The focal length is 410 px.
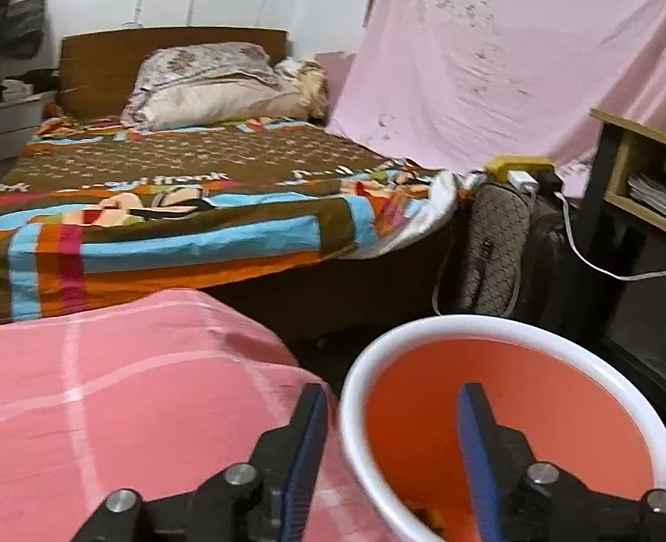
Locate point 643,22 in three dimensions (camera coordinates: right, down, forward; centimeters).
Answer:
(74.6, -65.7, 66.0)

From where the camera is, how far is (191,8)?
2.02m

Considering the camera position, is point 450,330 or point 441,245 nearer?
point 450,330

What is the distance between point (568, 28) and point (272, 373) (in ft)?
3.94

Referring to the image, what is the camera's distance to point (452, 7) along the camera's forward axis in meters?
1.23

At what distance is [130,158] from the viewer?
1.22 m

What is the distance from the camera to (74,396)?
183mm

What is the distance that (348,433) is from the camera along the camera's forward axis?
0.24 meters

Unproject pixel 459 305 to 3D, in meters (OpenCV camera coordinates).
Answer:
(0.289, 0.078, 0.901)

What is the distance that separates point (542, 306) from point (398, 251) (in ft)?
1.03

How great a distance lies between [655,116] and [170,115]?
6.021 ft

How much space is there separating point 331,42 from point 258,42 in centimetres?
55.1

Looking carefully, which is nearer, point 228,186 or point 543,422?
point 543,422

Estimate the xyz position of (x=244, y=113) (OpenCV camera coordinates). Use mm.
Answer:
(-453, -773, 1883)

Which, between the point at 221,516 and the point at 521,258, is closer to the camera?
the point at 221,516

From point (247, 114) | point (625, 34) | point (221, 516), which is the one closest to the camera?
point (221, 516)

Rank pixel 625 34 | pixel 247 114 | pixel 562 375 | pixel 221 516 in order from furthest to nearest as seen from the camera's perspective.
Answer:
1. pixel 247 114
2. pixel 625 34
3. pixel 562 375
4. pixel 221 516

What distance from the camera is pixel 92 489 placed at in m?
0.14

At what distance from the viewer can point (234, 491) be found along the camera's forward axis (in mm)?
72

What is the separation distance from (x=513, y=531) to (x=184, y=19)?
2.72 metres

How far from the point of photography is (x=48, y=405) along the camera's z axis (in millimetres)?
174

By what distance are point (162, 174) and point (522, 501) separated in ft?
3.84

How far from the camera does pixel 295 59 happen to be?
2368mm
